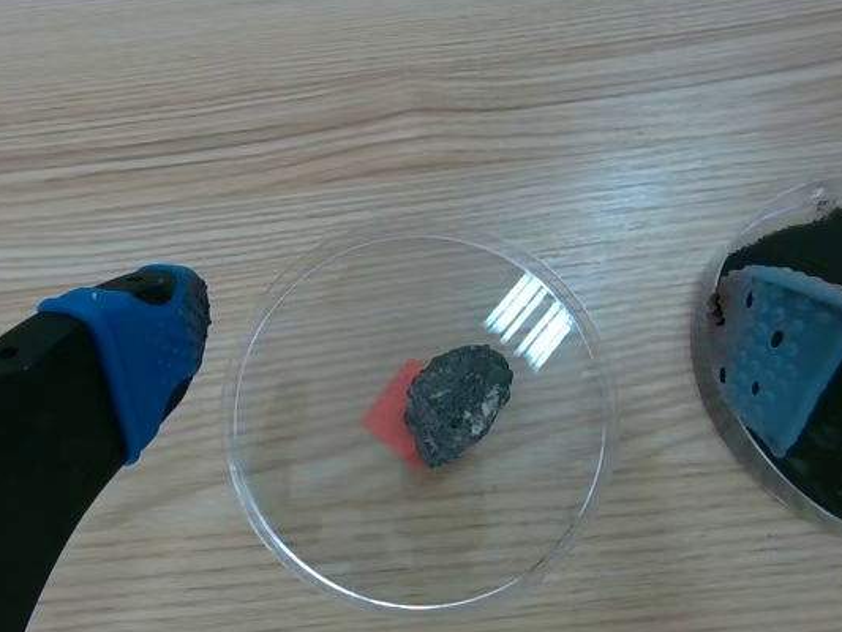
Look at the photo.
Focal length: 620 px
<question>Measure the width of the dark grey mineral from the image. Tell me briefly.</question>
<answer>0.021 m or so.</answer>
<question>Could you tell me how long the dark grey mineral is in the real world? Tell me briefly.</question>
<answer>around 0.030 m</answer>
